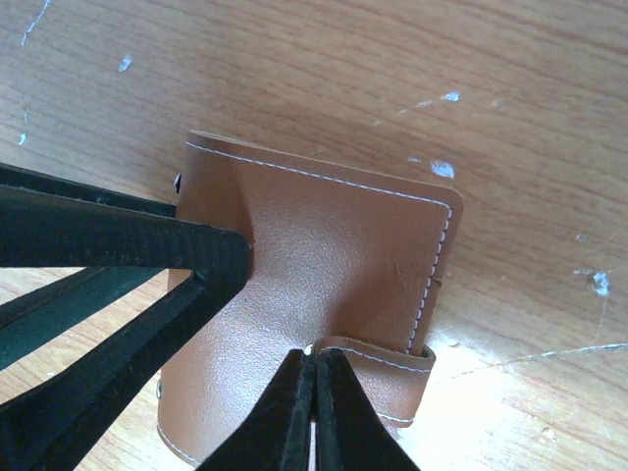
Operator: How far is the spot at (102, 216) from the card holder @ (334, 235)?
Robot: Roughly 0.051 metres.
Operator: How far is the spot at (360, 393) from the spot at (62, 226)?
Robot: Roughly 0.059 metres.
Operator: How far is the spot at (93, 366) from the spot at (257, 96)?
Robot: Roughly 0.080 metres.
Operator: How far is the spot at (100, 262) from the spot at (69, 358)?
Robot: Roughly 0.120 metres.
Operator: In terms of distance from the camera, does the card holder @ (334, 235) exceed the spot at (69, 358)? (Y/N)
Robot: N.
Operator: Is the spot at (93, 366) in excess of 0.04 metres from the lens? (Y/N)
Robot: Y.
